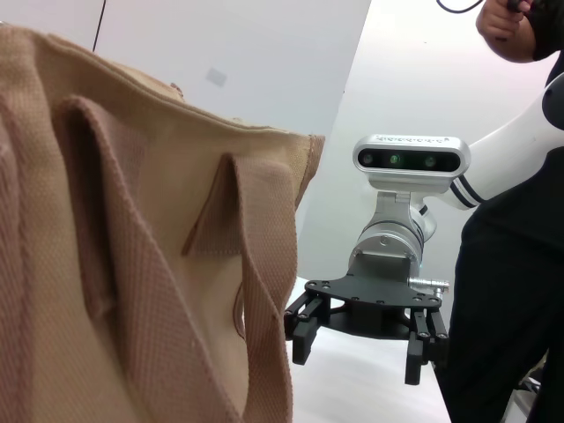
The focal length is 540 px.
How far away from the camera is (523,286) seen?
94.0cm

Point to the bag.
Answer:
(133,265)
